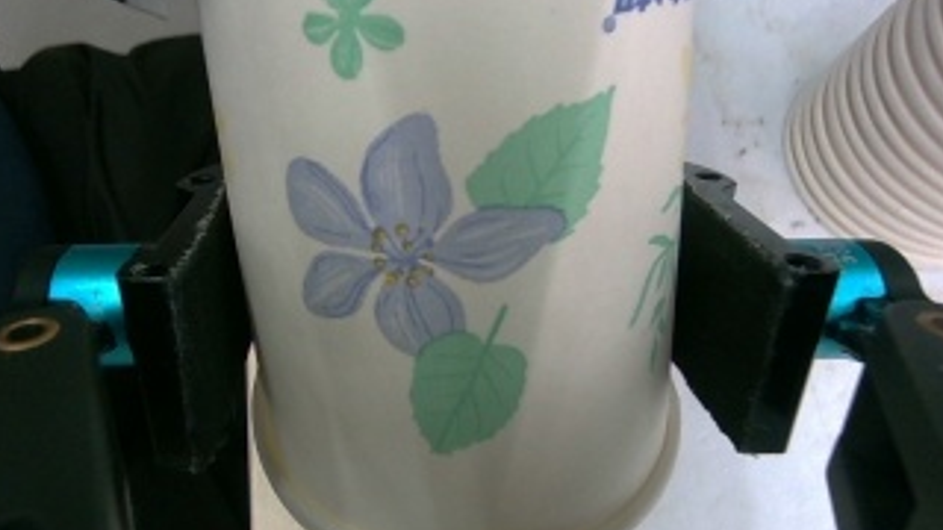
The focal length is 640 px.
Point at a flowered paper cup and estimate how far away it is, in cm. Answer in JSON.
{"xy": [446, 25], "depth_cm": 6.3}
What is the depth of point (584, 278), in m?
0.076
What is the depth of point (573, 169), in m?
0.070
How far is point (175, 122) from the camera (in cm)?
32.6
